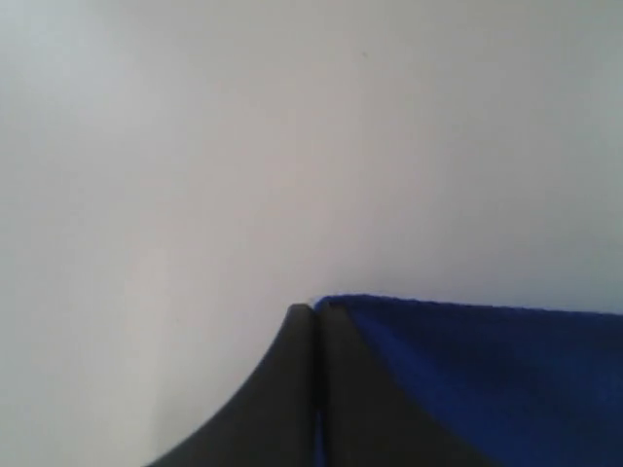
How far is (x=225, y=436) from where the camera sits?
0.215 feet

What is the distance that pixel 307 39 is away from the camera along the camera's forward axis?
0.197 meters

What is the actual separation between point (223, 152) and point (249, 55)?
43 millimetres

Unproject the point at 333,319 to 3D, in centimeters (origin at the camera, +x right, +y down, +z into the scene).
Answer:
(0.5, 2.4, 10.5)

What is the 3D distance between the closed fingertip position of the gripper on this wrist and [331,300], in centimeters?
4.4

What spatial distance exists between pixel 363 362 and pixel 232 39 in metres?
0.154

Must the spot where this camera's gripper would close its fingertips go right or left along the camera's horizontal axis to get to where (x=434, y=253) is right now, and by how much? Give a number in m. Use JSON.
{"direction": "right", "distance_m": 0.043}

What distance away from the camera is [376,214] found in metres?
0.176

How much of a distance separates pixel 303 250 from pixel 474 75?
3.79 inches

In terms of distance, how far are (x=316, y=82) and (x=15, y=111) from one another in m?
0.121

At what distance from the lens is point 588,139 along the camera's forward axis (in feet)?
0.590

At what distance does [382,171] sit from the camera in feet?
0.593

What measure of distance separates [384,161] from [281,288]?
6.1 centimetres

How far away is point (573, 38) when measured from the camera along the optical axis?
0.190 metres

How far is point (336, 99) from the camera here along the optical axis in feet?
0.621

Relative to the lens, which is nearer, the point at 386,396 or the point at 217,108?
the point at 386,396

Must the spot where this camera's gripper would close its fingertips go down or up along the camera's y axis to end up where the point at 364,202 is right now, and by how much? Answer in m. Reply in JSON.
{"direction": "up", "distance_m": 0.035}

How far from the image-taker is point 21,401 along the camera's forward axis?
16.3 centimetres

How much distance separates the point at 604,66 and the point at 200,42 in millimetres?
160

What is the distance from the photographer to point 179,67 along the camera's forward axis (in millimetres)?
195

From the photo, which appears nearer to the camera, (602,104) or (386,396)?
(386,396)

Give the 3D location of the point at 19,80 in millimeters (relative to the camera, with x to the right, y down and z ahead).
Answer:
(-117, -53, 196)

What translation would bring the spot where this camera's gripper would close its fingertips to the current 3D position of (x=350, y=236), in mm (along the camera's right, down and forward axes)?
(13, -23, 55)

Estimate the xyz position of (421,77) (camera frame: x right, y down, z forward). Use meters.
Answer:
(0.044, -0.053, 0.190)
